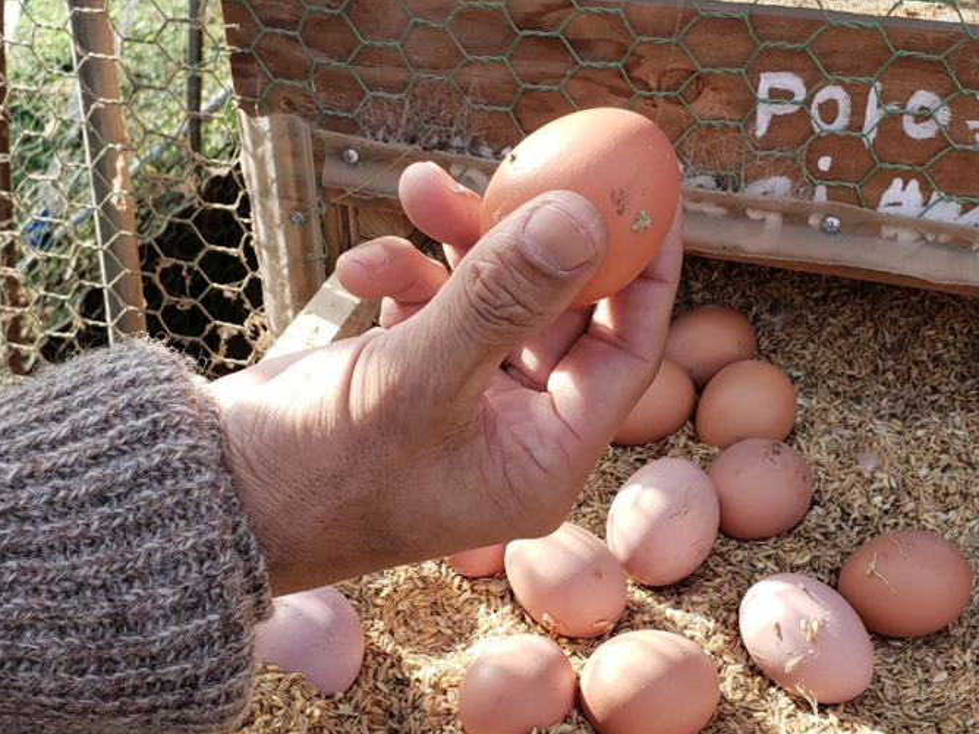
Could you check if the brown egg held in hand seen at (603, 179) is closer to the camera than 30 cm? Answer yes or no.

no

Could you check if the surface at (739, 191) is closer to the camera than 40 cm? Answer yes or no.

no

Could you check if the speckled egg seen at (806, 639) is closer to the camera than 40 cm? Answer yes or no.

no

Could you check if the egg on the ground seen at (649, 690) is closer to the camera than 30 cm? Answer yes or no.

no

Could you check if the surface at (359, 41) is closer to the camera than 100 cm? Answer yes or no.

yes

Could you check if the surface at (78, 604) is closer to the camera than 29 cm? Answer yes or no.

no

